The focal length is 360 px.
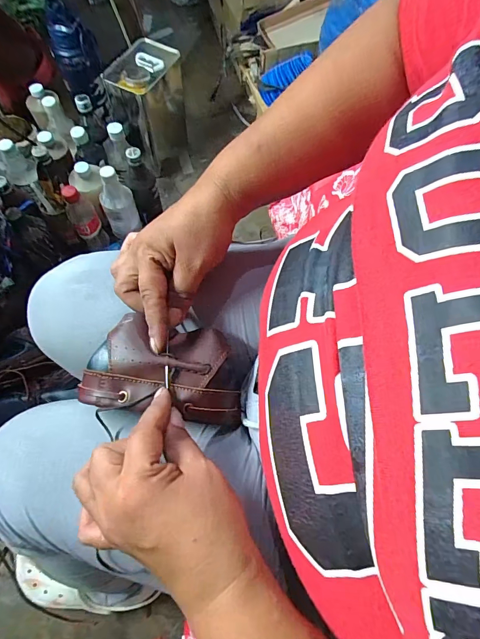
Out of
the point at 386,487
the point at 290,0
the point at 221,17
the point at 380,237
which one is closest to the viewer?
the point at 386,487

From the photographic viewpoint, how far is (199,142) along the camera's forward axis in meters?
0.90

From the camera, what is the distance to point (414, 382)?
12.8cm

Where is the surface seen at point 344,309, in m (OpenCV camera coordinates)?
(0.052, -0.005, 0.178)

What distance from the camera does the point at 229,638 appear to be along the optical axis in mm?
183

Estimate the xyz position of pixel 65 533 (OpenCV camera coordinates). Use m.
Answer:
(-0.133, 0.162, 0.273)

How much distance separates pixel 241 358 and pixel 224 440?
0.08m

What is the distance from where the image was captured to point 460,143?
13.4cm

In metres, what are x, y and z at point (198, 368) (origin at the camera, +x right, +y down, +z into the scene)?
(-0.033, 0.039, 0.281)

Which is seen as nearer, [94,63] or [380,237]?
[380,237]

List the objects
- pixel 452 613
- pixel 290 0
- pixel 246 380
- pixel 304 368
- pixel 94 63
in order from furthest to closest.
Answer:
1. pixel 290 0
2. pixel 94 63
3. pixel 246 380
4. pixel 304 368
5. pixel 452 613

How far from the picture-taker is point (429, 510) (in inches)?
4.57

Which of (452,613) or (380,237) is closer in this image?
(452,613)

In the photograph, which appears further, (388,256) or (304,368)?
(304,368)

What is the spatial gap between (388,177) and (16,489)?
326 mm

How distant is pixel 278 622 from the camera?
0.18 metres

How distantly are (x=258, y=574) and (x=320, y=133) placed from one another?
0.957ft

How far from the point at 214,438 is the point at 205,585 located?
11.2 cm

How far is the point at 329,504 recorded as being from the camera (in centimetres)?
17.5

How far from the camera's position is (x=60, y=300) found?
0.33 metres

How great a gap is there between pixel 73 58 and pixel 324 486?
0.94 metres

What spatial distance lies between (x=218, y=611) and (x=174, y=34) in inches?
56.84

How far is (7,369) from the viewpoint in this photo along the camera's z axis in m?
0.66
